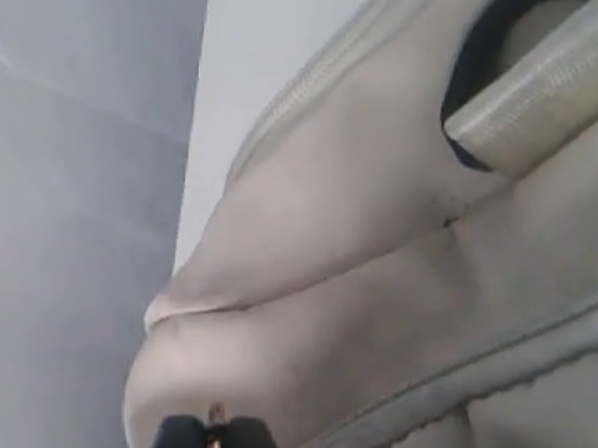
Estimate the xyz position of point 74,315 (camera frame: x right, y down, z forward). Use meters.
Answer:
(-0.149, 0.061, 0.538)

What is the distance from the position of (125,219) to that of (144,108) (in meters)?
0.09

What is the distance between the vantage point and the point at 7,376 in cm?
49.3

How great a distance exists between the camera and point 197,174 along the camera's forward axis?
0.57 metres

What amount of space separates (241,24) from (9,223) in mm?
197

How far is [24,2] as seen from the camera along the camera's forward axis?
55.1 centimetres

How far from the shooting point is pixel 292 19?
0.47 m

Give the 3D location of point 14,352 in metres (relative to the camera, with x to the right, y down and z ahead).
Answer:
(-0.177, 0.080, 0.498)

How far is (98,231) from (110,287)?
4.0 cm

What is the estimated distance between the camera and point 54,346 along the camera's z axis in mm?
522

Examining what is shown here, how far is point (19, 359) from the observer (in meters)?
0.50

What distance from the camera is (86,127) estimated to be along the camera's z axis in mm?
574

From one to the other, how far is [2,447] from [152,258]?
176 mm

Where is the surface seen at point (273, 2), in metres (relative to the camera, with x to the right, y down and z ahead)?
(-0.016, -0.131, 0.499)

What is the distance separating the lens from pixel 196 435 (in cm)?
10.6

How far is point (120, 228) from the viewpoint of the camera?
579 millimetres
